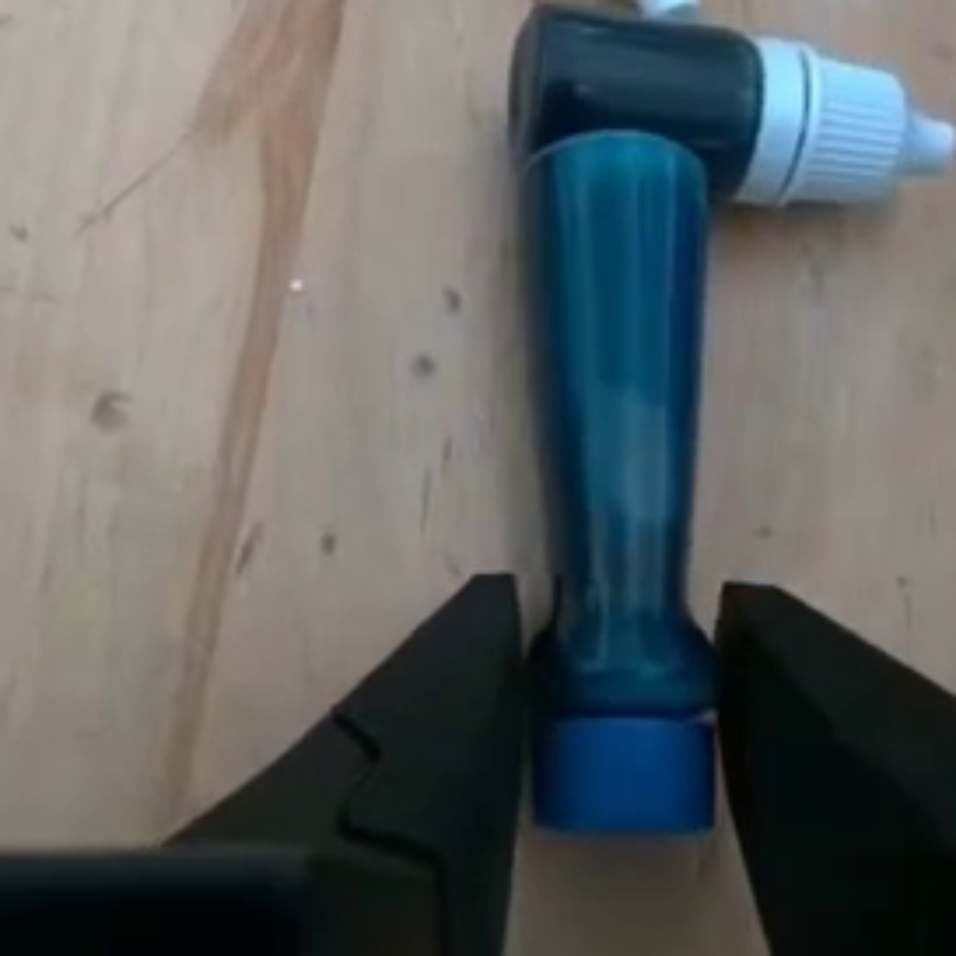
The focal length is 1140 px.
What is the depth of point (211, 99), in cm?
12.7
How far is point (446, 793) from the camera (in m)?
0.064
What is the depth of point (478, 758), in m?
0.071
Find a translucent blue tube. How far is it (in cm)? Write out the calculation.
Location: (618, 180)
Endpoints: (613, 131), (623, 831)
Apparent size = sqrt((623 - 613)^2 + (831 - 131)^2) = 700 px
Actual size: about 6.2 cm
Distance = focal length * actual size / apparent size = 1140 * 6.2 / 700 = 10.1 cm
